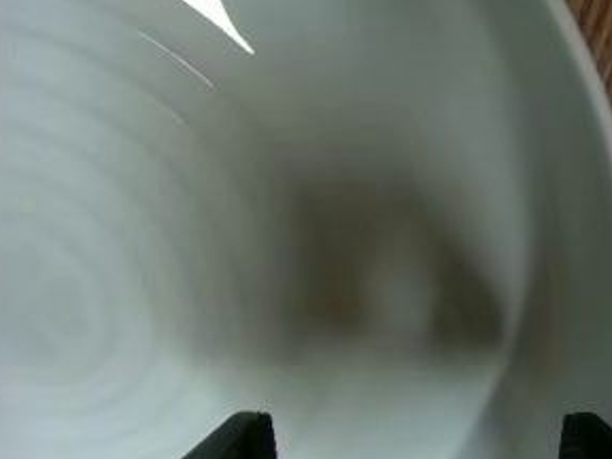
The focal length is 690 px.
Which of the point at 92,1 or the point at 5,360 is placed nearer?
the point at 92,1

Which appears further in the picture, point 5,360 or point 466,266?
point 5,360

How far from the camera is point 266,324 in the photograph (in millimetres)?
112

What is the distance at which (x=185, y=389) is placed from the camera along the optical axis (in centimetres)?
12.0

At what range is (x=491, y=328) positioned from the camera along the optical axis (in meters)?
0.104

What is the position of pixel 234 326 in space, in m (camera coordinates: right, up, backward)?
(-0.011, -0.015, -0.113)

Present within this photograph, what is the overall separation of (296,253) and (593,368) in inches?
1.89

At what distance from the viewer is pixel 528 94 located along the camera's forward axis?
87 mm

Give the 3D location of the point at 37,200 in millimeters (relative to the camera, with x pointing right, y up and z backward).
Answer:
(-39, 4, -108)

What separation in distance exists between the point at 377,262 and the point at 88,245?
0.044 m

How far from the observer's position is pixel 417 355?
10.9 cm

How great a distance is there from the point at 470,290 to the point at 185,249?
4.3 centimetres

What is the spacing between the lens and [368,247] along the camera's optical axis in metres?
0.102

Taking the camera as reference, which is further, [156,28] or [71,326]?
[71,326]

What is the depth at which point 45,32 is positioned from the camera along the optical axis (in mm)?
97

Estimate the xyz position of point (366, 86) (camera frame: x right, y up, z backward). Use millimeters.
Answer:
(8, 19, -92)

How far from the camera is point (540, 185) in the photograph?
0.092 m

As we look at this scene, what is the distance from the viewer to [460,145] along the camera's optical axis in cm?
9.3

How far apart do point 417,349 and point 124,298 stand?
0.047 m
